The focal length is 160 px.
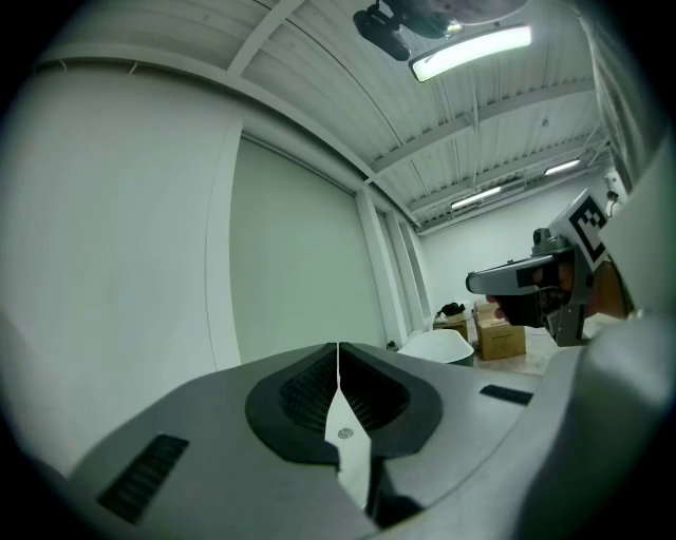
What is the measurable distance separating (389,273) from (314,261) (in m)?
0.984

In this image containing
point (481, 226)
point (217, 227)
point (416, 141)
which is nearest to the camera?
point (217, 227)

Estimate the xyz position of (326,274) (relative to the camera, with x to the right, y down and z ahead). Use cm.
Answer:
(-8.5, 3.3, 119.5)

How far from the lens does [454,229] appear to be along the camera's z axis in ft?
12.326

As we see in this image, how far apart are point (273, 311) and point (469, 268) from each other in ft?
15.496

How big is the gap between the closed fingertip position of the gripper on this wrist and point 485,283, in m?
0.163

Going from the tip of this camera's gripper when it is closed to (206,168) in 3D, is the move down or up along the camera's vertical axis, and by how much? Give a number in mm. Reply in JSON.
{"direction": "up", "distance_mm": 526}

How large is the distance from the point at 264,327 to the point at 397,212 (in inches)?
114.32

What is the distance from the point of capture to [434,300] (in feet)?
13.046

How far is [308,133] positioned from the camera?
1.200 meters

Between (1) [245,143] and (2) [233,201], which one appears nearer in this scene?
(2) [233,201]

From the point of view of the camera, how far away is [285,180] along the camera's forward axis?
1093mm

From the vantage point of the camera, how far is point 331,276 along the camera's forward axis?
48.20 inches

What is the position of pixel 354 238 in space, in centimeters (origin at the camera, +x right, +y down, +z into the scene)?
(17.2, -33.5, 166.3)

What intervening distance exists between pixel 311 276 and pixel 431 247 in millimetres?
4207

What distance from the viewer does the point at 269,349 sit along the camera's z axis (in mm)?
716

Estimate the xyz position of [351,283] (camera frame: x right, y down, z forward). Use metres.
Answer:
(0.116, 0.115, 1.410)

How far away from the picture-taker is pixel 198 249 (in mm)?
477

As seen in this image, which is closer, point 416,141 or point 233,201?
point 233,201

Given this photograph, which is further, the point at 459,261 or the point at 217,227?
the point at 459,261

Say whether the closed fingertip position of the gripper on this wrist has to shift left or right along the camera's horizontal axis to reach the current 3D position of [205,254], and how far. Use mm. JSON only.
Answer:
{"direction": "left", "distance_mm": 505}

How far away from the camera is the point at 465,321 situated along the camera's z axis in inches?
69.53

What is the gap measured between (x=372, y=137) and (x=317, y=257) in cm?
146.5

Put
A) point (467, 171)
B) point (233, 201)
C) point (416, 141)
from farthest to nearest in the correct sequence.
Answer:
point (467, 171)
point (416, 141)
point (233, 201)

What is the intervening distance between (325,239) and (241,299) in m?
0.802

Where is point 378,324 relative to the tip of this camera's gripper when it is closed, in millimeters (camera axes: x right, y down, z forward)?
(424, 525, 1514)

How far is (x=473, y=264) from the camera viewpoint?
3.477 meters
